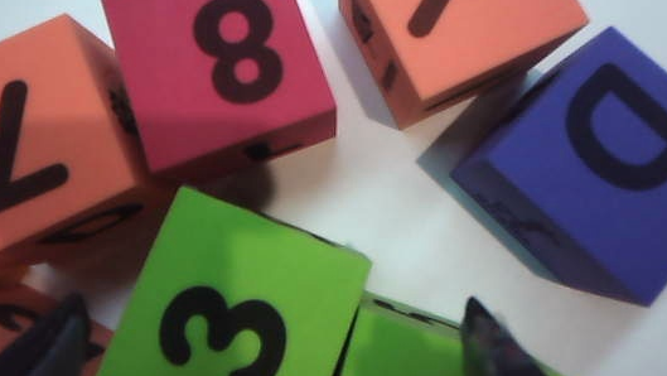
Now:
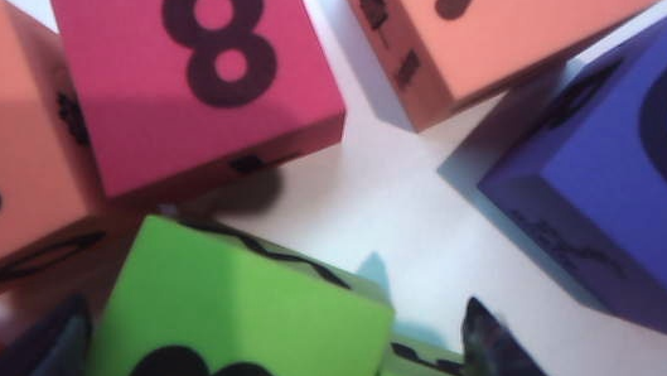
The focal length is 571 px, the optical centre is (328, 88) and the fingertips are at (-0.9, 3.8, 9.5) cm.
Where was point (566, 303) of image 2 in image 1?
[523, 272]
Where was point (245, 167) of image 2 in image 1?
[257, 154]
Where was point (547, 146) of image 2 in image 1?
[496, 139]
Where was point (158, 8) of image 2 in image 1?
[190, 25]
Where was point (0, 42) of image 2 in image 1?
[67, 50]
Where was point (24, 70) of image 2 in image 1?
[86, 72]
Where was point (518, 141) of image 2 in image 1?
[483, 138]
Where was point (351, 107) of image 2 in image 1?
[342, 106]
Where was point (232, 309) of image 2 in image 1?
[245, 258]
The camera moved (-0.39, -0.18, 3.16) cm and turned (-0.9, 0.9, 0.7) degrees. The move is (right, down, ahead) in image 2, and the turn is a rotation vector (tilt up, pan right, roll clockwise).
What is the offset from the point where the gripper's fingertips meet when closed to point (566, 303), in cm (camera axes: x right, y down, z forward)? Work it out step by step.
Same point in image 1: (523, 272)
Lens distortion: small
Without the rotation = (523, 272) rotated by (0.9, -0.9, -0.7) degrees = (514, 259)
Parallax in x = 514 - 566 = -52 px
Pixels from centre = 514 - 328 = 186 px
Depth = (focal length * move right - pixels from centre * move ahead) / parallax = (571 * (-0.39) - 186 * 3.16) / (-52) = (-222.69 - 587.76) / (-52) = -810.45 / (-52) = 15.6 cm
Right of the camera = (x - centre x) * depth / focal length = (566 - 328) * 15.6 / 571 = 6.5 cm
Down from the camera = (y - centre y) * depth / focal length = (303 - 88) * 15.6 / 571 = 5.9 cm
From the fingertips = (right, down, depth) - fingertips = (6.5, 5.9, 15.6) - (-0.9, 3.8, 9.5) = (7.4, 2.1, 6.1) cm
Would the fingertips close on that exact spot? no
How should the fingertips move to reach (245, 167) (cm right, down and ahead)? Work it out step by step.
Same point in image 1: (257, 154)
Lens distortion: small
Without the rotation = (257, 154) rotated by (0.9, -0.9, -0.7) degrees = (249, 146)
Parallax in y = 146 - 167 = -21 px
Pixels from centre = 146 - 88 = 58 px
Depth = (focal length * move down - pixels from centre * move ahead) / parallax = (571 * (-0.18) - 58 * 3.16) / (-21) = (-102.78 - 183.28) / (-21) = -286.06 / (-21) = 13.6 cm
Right of the camera = (x - centre x) * depth / focal length = (245 - 328) * 13.6 / 571 = -2.0 cm
Down from the camera = (y - centre y) * depth / focal length = (167 - 88) * 13.6 / 571 = 1.9 cm
From the fingertips = (right, down, depth) - fingertips = (-2.0, 1.9, 13.6) - (-0.9, 3.8, 9.5) = (-1.1, -1.9, 4.1) cm
Would the fingertips close on that exact spot? no
